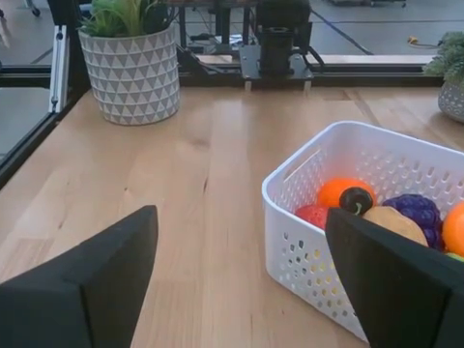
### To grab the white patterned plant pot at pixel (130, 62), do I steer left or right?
Left

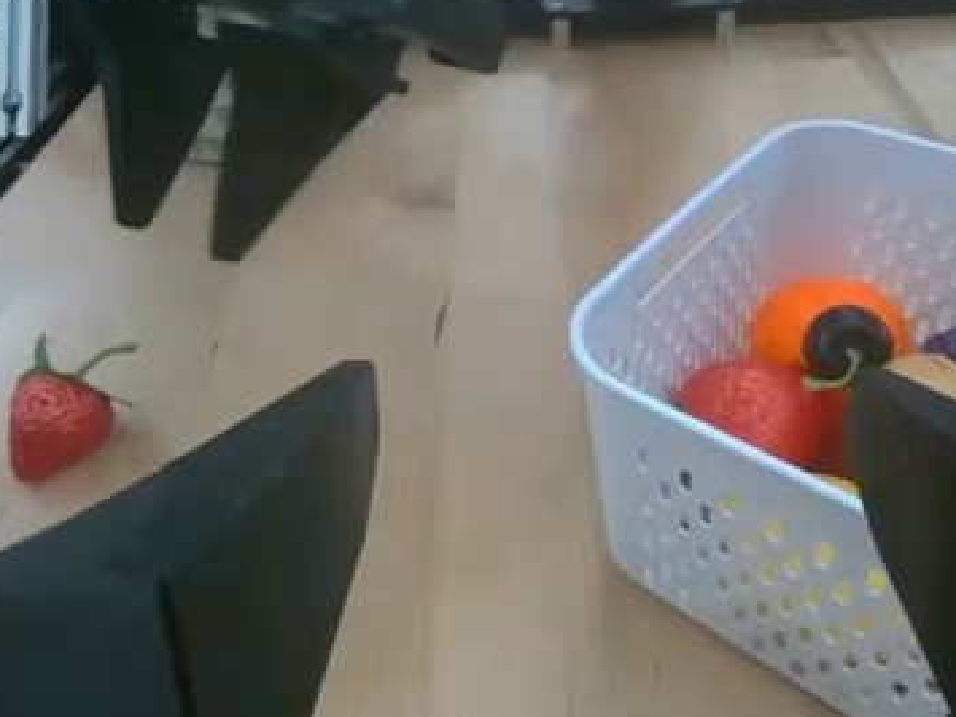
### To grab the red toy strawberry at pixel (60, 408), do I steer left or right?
Left

